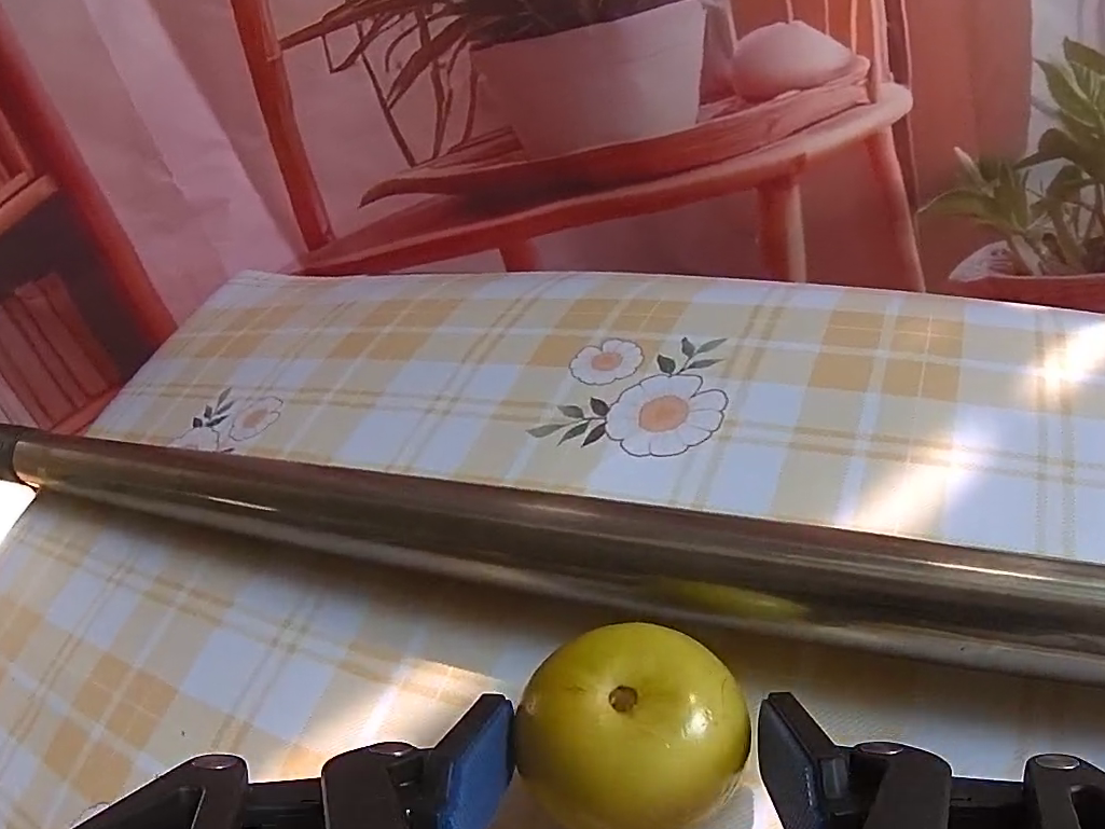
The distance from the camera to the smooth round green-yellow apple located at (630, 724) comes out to 0.145 m.
